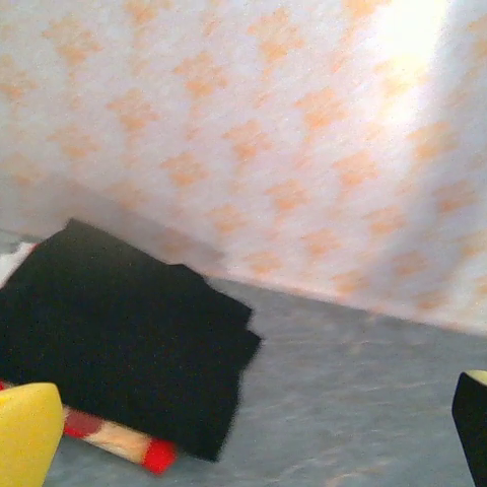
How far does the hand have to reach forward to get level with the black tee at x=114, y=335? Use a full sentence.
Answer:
Depth-wise, along the approach, the black tee at x=114, y=335 lies in front of the fingers by 25.5 cm.
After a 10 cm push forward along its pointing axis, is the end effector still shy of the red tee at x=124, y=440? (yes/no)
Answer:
yes
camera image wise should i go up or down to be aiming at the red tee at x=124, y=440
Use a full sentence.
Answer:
From the wrist cam's viewpoint, getting the tool on the red tee at x=124, y=440 means going down.
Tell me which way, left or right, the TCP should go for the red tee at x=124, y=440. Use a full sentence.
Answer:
The red tee at x=124, y=440 is positioned to the gripper's left.
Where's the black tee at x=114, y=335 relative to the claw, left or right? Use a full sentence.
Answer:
From the hand's current position, the black tee at x=114, y=335 is to the left.
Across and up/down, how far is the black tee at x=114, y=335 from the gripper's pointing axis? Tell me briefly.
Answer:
It's 14.5 cm left and 18.9 cm down.
